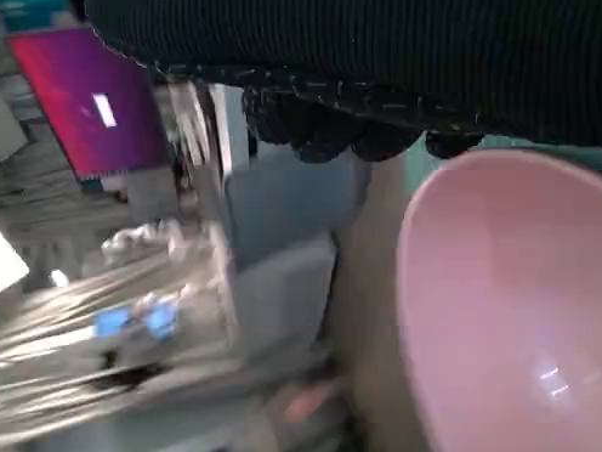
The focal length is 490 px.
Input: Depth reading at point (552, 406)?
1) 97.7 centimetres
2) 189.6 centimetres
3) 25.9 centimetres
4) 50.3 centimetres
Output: 3) 25.9 centimetres
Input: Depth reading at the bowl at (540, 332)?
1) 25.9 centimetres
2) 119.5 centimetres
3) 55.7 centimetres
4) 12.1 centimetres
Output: 1) 25.9 centimetres
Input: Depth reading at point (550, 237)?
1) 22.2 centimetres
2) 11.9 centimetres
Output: 1) 22.2 centimetres
